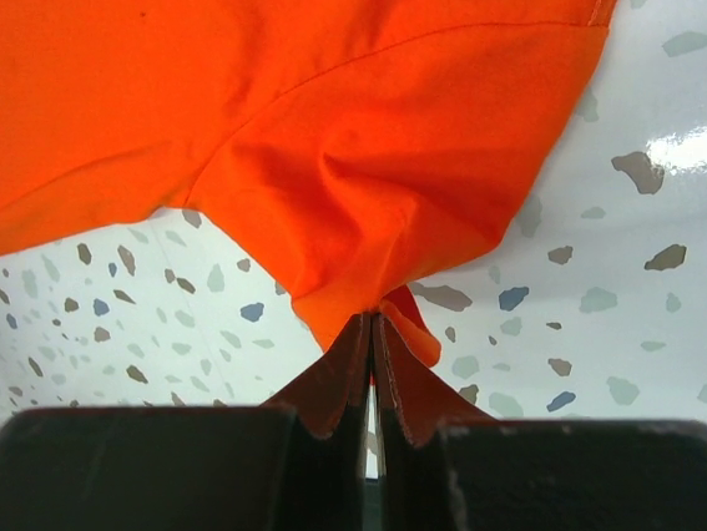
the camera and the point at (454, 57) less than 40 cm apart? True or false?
true
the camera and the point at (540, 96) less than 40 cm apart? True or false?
true
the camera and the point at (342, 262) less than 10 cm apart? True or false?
false
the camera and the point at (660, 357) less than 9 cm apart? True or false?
false
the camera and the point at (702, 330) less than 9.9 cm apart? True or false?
false
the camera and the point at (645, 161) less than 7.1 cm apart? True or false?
false
